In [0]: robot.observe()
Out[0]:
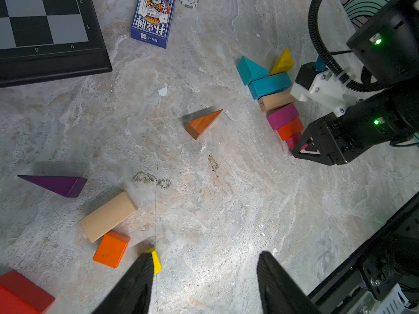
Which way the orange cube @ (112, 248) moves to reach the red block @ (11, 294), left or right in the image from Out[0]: left.
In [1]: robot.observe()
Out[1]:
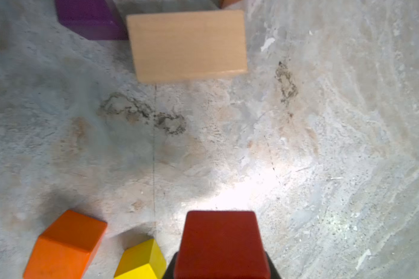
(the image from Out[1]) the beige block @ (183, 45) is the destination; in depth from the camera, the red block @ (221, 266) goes farther
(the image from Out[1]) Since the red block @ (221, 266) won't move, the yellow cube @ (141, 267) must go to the right in the image to meet it.
